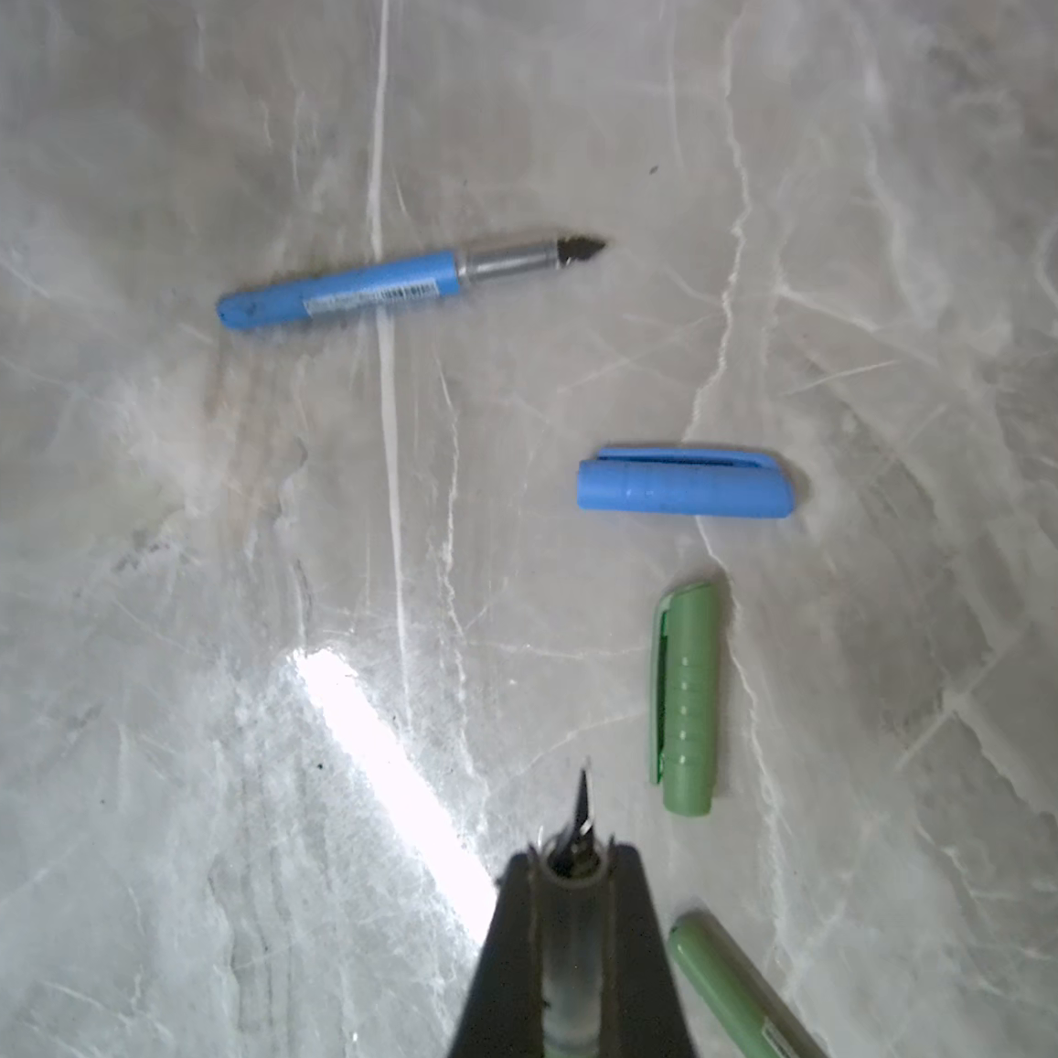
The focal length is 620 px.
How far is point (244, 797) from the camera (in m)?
0.196
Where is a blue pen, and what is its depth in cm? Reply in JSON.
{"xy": [432, 275], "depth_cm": 18.1}
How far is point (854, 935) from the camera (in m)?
0.166
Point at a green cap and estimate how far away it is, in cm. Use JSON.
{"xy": [688, 614], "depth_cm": 16.6}
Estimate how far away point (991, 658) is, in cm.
16.3
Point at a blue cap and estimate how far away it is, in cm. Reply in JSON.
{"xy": [651, 477], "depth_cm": 16.9}
